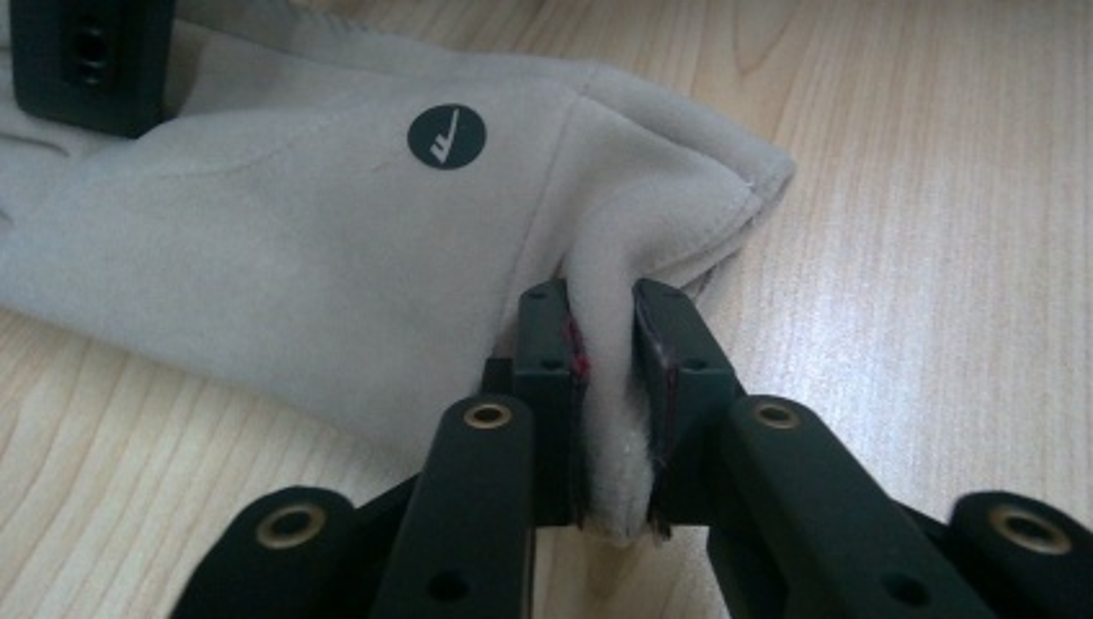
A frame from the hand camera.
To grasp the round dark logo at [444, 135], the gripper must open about 19 mm.
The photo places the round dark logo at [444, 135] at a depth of 129 mm.
